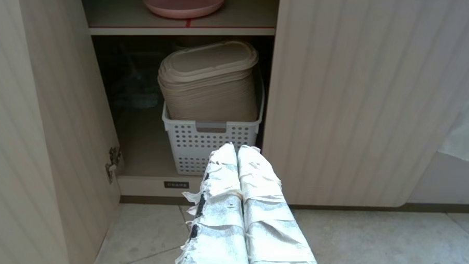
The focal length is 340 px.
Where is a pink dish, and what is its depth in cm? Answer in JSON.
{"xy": [184, 2], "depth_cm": 81.0}
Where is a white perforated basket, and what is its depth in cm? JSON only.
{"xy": [210, 137], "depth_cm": 86.9}
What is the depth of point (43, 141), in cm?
55.8
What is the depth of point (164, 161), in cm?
100.8
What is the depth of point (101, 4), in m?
0.812
